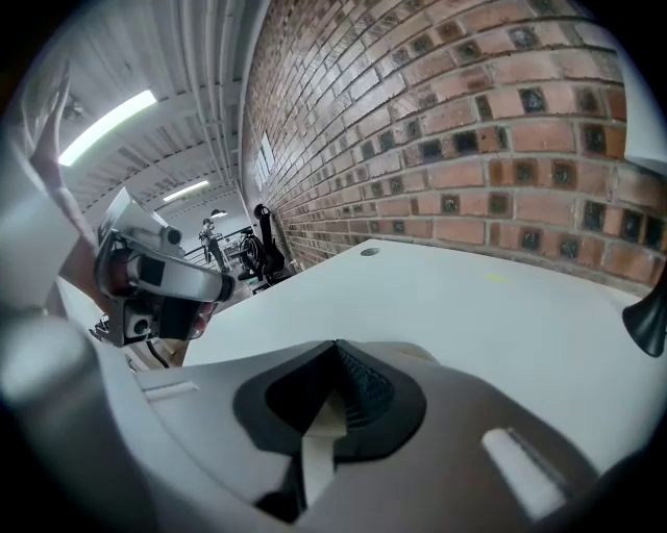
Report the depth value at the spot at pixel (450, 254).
31 centimeters
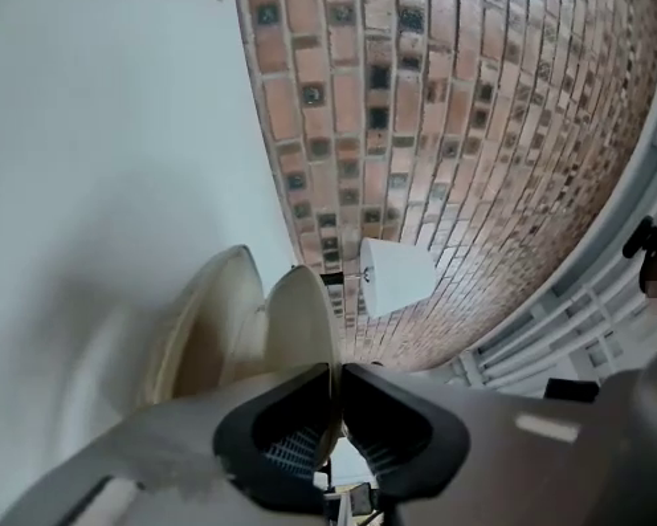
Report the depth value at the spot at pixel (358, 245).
59 centimeters
